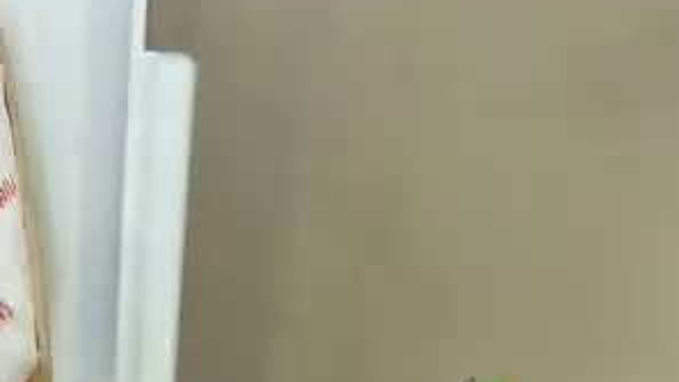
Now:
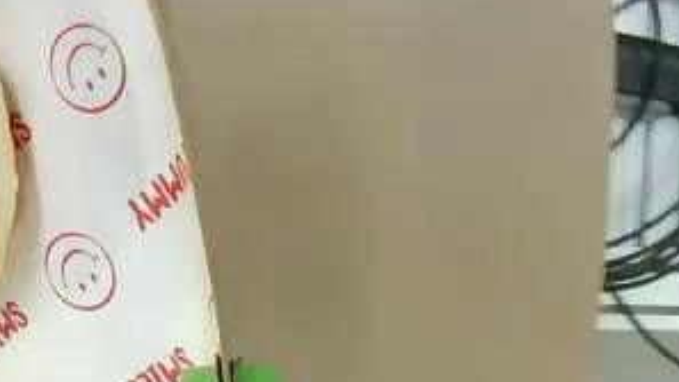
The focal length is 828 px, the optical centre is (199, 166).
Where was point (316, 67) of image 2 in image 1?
[497, 109]
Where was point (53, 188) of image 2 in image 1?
moved
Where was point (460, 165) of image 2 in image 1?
[649, 252]
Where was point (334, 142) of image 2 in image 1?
[505, 218]
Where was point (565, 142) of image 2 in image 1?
out of view
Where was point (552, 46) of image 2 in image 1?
out of view
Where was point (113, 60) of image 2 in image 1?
moved
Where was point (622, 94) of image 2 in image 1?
out of view
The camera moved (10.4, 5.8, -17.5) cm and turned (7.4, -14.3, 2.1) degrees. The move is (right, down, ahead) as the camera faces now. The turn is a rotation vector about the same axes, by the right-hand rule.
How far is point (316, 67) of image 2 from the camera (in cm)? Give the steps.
Same point in image 1: (497, 109)
Lens distortion: too large to triangulate
Depth ≈ 40.8 cm
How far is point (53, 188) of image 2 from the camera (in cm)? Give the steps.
Same point in image 1: it moved, so can't triangulate
Depth ≈ 17.0 cm
